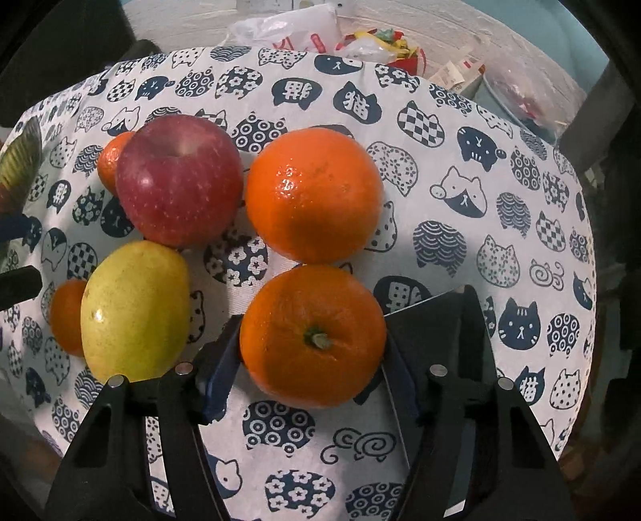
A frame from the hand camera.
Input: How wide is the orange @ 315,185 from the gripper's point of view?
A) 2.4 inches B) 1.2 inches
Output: A) 2.4 inches
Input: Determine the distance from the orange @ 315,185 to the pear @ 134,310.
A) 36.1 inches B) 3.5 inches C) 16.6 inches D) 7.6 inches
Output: B) 3.5 inches
